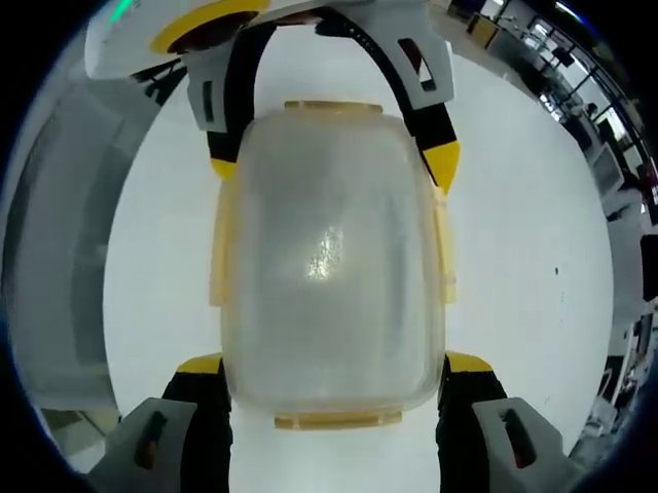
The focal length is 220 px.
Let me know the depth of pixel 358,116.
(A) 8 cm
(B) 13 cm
B
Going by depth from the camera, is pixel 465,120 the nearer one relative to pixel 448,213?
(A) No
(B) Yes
A
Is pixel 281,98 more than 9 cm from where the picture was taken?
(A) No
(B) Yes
B
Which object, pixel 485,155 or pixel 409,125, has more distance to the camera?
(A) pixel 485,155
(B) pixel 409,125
A
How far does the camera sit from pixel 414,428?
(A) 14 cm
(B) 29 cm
A
